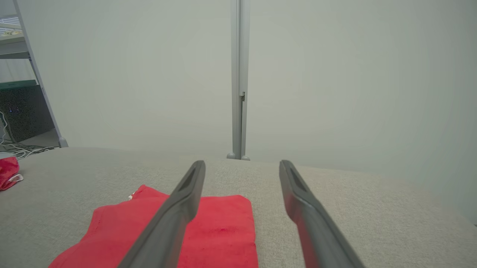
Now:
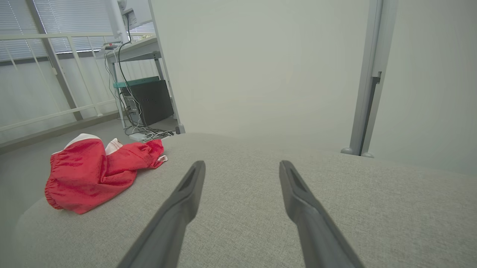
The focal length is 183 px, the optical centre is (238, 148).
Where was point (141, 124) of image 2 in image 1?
[8, 141]
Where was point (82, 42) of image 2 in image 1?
out of view
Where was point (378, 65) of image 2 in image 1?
[242, 86]
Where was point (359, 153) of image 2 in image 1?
[239, 156]
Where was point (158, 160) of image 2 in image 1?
[10, 180]
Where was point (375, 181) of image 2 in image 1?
[220, 176]
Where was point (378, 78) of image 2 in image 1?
[243, 97]
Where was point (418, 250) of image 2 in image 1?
hidden
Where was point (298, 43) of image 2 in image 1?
[181, 62]
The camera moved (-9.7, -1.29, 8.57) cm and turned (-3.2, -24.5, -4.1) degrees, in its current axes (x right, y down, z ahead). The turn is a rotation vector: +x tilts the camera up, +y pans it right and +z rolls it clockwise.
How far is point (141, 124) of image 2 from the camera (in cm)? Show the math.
In image 1: (8, 141)
Lens distortion: too large to triangulate
Estimated depth ~ 197.7 cm
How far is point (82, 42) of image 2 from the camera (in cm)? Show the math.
In image 1: out of view, so can't triangulate
Estimated depth ~ 213.0 cm
